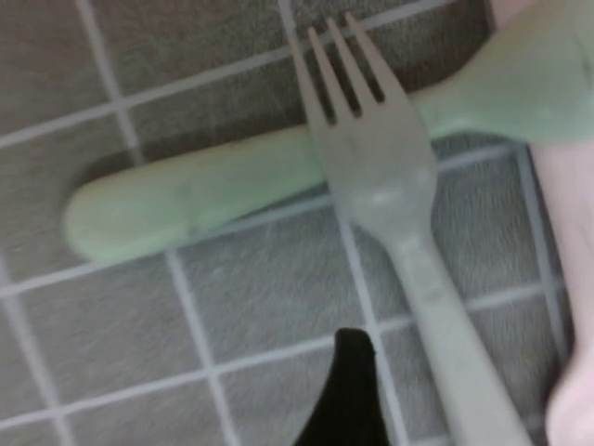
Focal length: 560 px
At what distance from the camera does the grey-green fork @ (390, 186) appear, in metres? 0.131 m
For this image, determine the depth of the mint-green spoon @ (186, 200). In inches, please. 5.4 in
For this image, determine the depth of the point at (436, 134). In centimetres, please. 13.0 cm
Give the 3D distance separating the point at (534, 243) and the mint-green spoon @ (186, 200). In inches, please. 3.4 in
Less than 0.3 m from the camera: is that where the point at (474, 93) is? yes
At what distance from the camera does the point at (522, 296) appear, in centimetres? 14.2 cm
